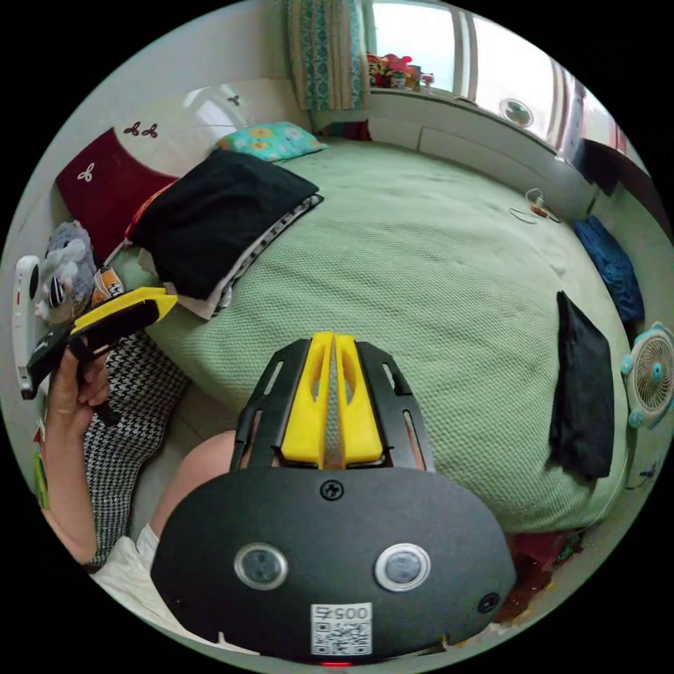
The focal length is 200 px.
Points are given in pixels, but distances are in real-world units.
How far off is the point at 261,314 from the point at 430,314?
0.268 m.

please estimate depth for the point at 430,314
0.280 m.

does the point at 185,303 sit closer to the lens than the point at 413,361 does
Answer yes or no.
No.

